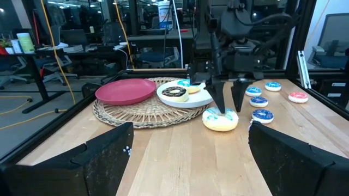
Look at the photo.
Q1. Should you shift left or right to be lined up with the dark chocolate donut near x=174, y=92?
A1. Left.

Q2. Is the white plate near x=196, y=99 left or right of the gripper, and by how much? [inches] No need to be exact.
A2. Right by 2 in.

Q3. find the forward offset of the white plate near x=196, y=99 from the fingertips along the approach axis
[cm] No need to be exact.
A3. 38 cm.

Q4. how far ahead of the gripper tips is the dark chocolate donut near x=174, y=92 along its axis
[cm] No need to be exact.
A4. 41 cm.

